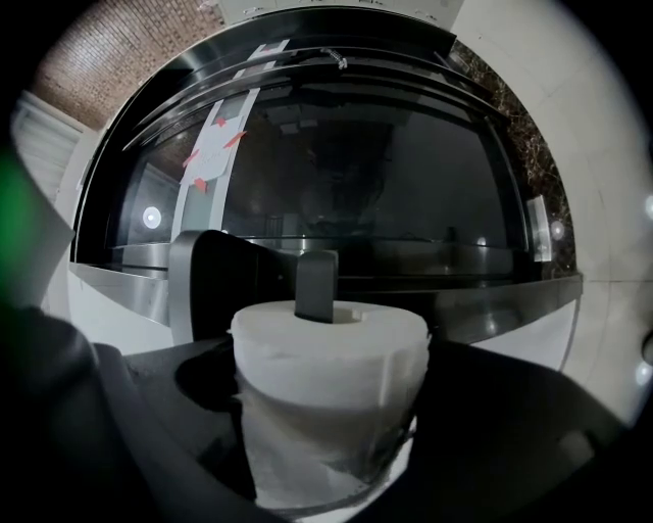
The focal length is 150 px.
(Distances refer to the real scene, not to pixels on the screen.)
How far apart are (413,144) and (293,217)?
452 mm

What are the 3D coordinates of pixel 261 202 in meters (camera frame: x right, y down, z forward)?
(-0.189, -0.168, 0.405)

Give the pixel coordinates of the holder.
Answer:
[220, 282]

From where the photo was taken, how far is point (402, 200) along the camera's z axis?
0.383m

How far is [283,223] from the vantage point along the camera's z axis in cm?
39.6

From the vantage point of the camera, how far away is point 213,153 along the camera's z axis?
0.427 meters

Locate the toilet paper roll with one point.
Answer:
(330, 358)

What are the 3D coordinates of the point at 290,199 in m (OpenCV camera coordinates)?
(-0.103, -0.170, 0.400)

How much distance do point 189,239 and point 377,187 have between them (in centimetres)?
42.8

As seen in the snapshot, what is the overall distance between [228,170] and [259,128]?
19.3 cm

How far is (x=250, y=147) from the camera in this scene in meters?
0.419

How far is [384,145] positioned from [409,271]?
384 mm

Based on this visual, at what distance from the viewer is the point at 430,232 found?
0.374 m

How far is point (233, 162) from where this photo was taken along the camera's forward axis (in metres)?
0.419

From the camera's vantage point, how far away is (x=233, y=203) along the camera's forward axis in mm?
410

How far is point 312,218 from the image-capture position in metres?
0.393
